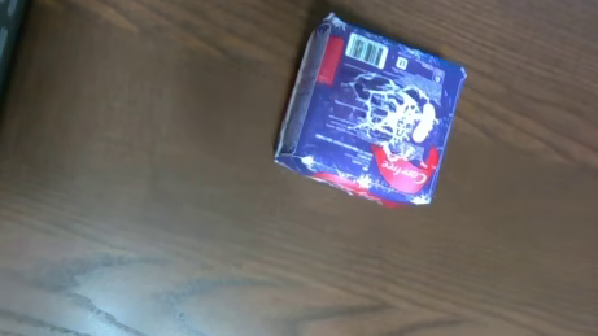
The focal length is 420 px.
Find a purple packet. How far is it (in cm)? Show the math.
Position in the image: (372, 110)
Edge pixels: (345, 190), (396, 42)
Size in pixels = sqrt((396 - 345)^2 + (190 - 42)^2) = 157 px
Real size: about 12.3 cm
Depth = focal length * real size / size in pixels = 420 * 12.3 / 157 = 32.9 cm
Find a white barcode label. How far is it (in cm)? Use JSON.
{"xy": [365, 49], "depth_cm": 32.7}
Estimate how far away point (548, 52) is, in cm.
42.1
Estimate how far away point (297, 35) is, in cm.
37.4
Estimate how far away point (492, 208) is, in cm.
42.2
